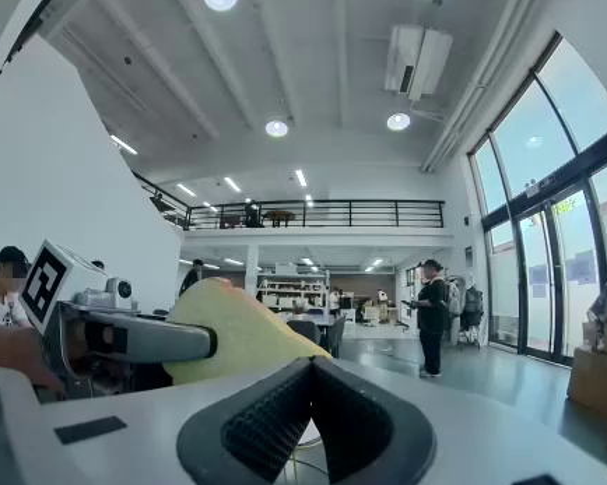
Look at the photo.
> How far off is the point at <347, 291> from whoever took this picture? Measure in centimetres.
743.9 centimetres
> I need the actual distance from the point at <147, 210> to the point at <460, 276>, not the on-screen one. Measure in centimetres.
627.9 centimetres
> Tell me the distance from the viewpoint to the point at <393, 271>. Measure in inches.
284.8 inches
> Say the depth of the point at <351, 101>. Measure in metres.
4.951 metres
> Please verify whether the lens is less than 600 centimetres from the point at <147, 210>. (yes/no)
yes
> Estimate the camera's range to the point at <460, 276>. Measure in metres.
3.900 metres
